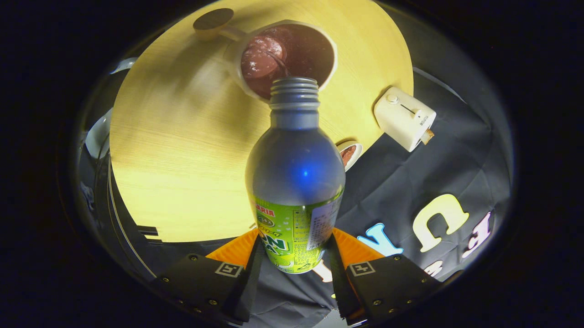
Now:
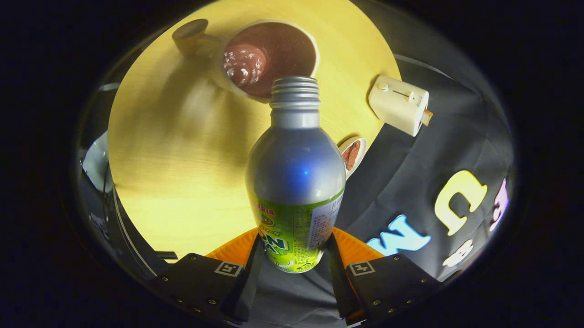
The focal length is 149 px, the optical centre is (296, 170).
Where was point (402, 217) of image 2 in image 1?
[381, 225]
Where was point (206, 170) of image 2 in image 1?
[203, 152]
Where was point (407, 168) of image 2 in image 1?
[396, 179]
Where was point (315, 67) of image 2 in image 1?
[330, 75]
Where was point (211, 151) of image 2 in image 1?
[212, 135]
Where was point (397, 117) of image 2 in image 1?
[398, 131]
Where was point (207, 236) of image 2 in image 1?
[191, 215]
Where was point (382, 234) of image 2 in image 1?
[359, 238]
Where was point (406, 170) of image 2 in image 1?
[394, 181]
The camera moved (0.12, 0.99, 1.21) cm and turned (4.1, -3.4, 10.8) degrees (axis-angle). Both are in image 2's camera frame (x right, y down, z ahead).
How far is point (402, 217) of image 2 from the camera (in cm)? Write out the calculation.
In image 1: (381, 225)
Lens distortion: too large to triangulate
Depth by eye: about 54.7 cm
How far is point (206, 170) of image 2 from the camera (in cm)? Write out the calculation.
In image 1: (203, 152)
Lens distortion: too large to triangulate
Depth by eye: about 22.6 cm
